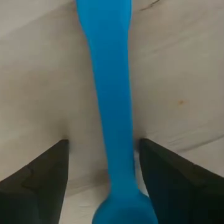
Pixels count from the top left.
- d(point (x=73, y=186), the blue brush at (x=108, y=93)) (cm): 6.2
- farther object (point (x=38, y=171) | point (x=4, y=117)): point (x=4, y=117)
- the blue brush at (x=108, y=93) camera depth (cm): 9.0
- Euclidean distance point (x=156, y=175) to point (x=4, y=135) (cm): 7.7
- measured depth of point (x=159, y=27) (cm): 9.0
